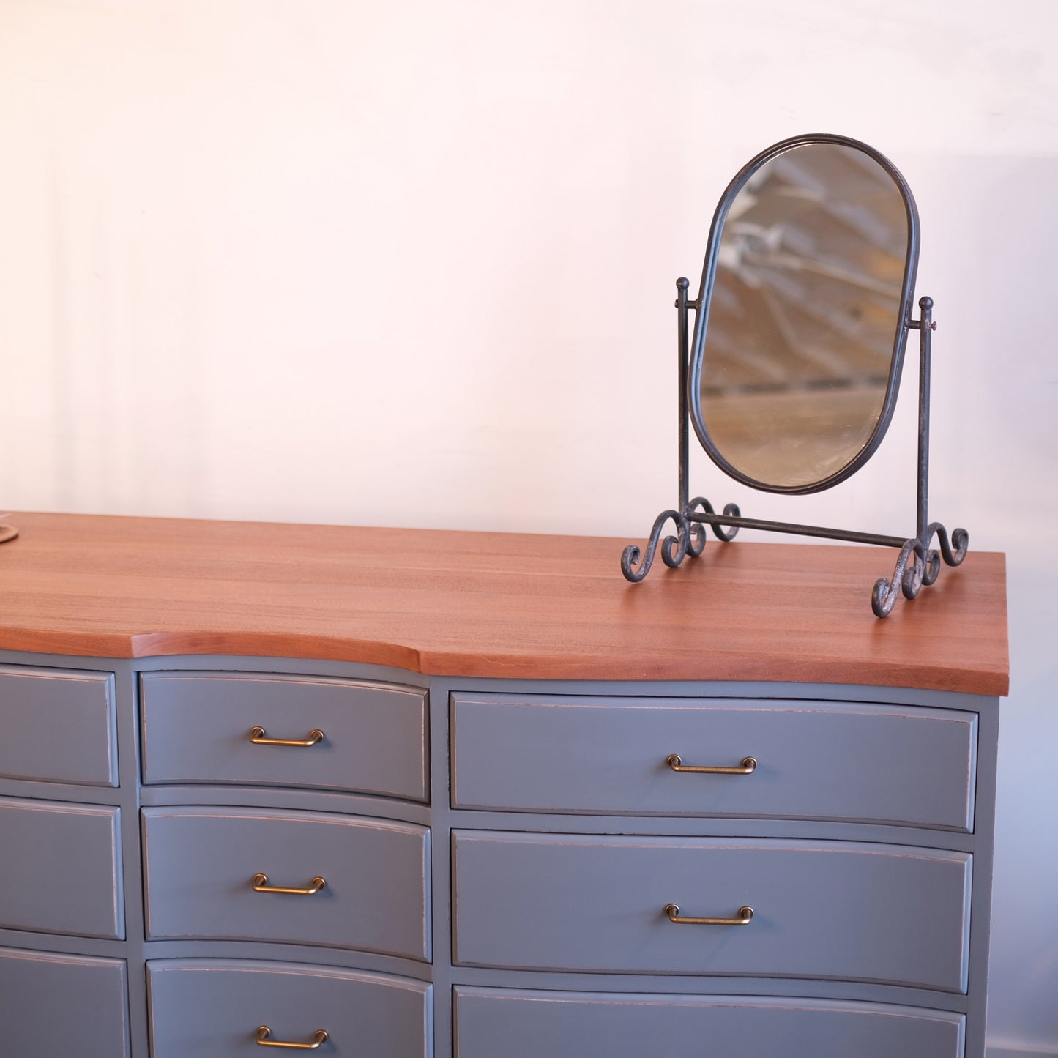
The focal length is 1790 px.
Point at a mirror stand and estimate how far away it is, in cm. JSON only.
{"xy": [732, 518], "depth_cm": 193.8}
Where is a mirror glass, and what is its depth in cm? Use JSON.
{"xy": [803, 318], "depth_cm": 185.9}
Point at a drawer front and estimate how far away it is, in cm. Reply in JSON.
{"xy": [723, 736], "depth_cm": 164.5}
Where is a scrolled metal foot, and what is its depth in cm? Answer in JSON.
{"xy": [918, 566], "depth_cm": 181.2}
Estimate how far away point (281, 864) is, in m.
1.73
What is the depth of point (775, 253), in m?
1.87
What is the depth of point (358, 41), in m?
2.12
